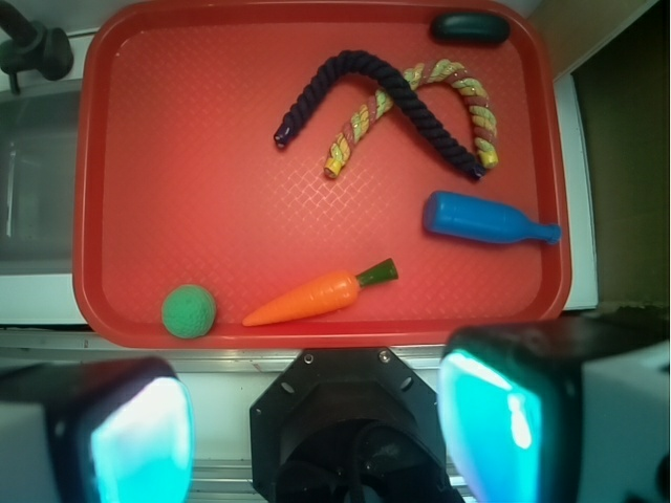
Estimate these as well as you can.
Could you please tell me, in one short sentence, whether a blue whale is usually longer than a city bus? Yes, an adult blue whale is usually longer than a city bus.
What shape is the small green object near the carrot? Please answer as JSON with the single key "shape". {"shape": "sphere"}
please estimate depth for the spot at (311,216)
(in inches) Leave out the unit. 11.3
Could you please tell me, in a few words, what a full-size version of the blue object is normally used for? Holding liquids
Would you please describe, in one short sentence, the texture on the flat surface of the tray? The tray's surface has a fine raised crisscross texture.
